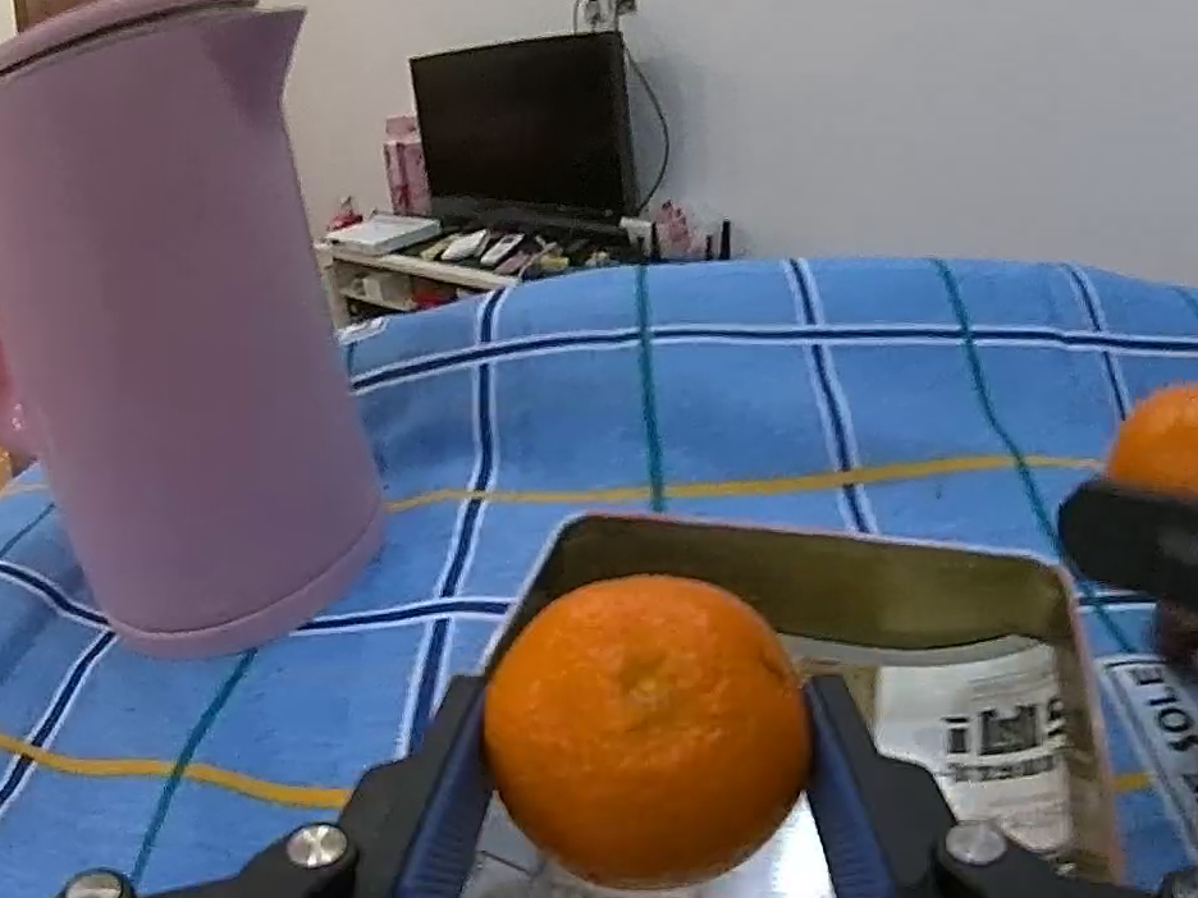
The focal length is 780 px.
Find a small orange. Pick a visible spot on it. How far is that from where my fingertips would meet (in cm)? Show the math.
Where the fingertips would meet: pixel (647, 701), depth ≈ 13.1 cm
Small orange: pixel (644, 716), depth ≈ 9.4 cm
Ahead = object depth - fingertip depth = 9.4 - 13.1 = -3.7 cm
Right of the fingertips ≈ 0.0 cm
Down from the fingertips ≈ -0.8 cm
Total distance = √(ahead² + right² + down²) = √((-3.7)² + 0.0² + (-0.8)²) = 3.8 cm
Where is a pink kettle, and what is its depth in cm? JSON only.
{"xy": [110, 214], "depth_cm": 18.0}
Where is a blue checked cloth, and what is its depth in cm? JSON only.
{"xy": [658, 376], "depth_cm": 34.4}
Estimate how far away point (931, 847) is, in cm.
7.6
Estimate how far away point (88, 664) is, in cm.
24.7
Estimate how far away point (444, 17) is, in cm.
190.9
